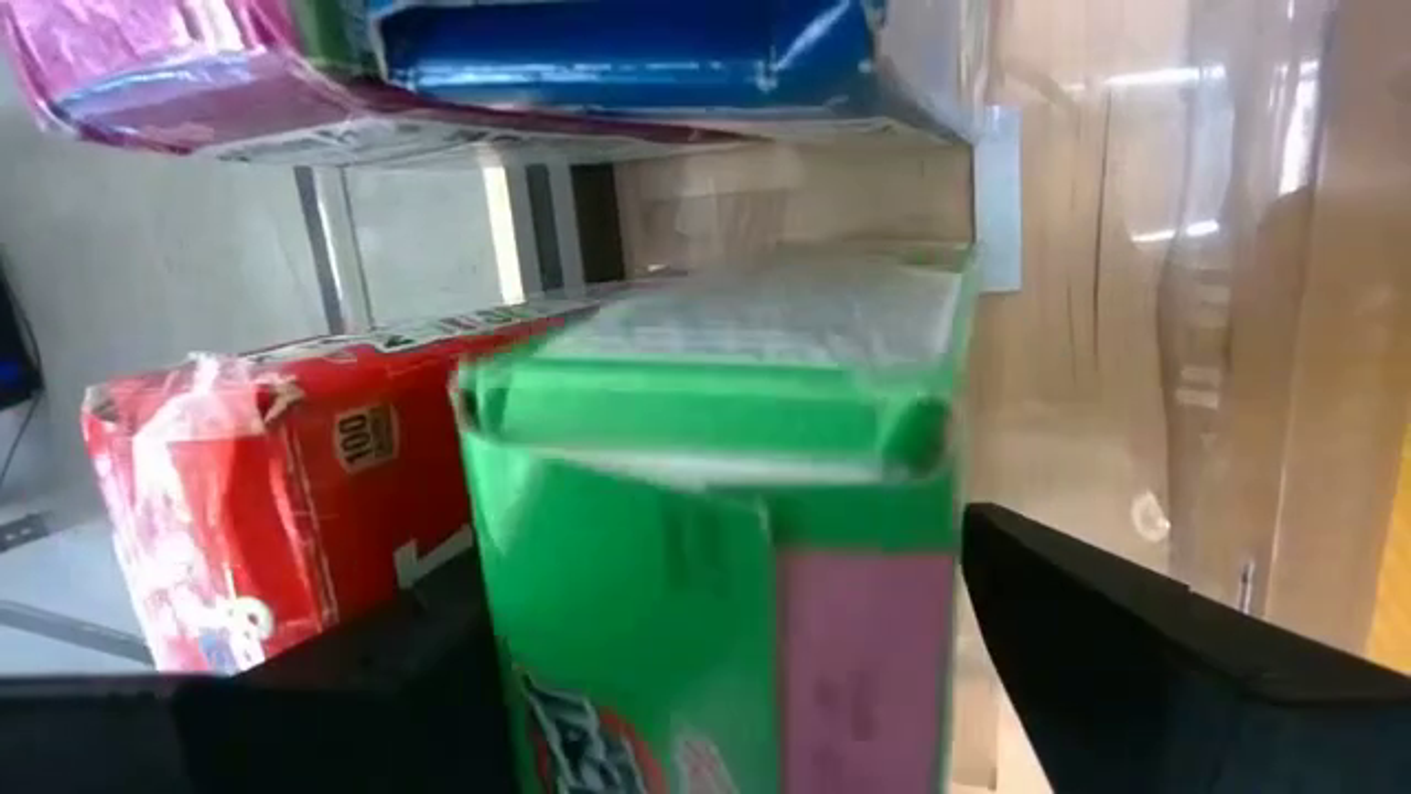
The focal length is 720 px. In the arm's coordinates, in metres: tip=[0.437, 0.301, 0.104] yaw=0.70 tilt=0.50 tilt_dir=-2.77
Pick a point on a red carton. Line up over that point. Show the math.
Red carton: pixel (243, 508)
Where the gripper would land: (777, 528)
Error right in the image ≈ -0.030 m
Error up in the image ≈ 0.017 m
Image right, in the arm's axes = (cos(yaw), sin(yaw)) = (cos(0.70), sin(0.70)) = (0.765, 0.644)
Image up, in the arm's axes = (-sin(yaw), cos(yaw)) = (-0.644, 0.765)
Move = error right · image right + error up · image up = -0.030 · (0.765, 0.644) + 0.017 · (-0.644, 0.765) = (-0.034, -0.006) m
Goal = tip + move = (0.437, 0.301) + (-0.034, -0.006) = (0.403, 0.295) m
Distance to move = √((-0.034)² + (-0.006)²) = 0.035 m
Lined up already (within 0.02 m)? 0.035 ≥ 0.02, so no
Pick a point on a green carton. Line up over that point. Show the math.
Green carton: pixel (728, 550)
Where the gripper would land: (777, 528)
Error right in the image ≈ 0.017 m (as if seen from straight overhead; perspective puts the point's pixel left of the landing spot)
Error up in the image ≈ 0.018 m (as if seen from straight overhead; perspective puts the point's pixel below the landing spot)
Image right, in the arm's axes = (cos(yaw), sin(yaw)) = (cos(0.70), sin(0.70)) = (0.765, 0.644)
Image up, in the arm's axes = (-sin(yaw), cos(yaw)) = (-0.644, 0.765)
Move = error right · image right + error up · image up = 0.017 · (0.765, 0.644) + 0.018 · (-0.644, 0.765) = (0.001, 0.025) m
Goal = tip + move = (0.437, 0.301) + (0.001, 0.025) = (0.438, 0.326) m
Distance to move = √(0.001² + 0.025²) = 0.025 m
Lined up already (within 0.02 m)? 0.025 ≥ 0.02, so no
